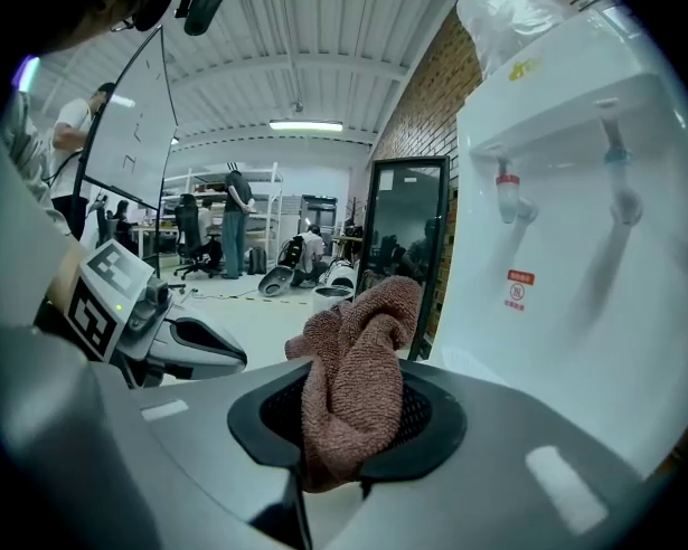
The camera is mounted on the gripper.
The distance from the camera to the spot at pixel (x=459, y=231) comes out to 21 centimeters.
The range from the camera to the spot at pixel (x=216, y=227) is 215 centimeters.
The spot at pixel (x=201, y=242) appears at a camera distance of 196 centimeters.
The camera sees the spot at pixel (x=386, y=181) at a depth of 76 centimeters.
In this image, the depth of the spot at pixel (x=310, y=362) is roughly 8 centimeters.
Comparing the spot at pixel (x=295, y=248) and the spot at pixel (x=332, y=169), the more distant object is the spot at pixel (x=332, y=169).
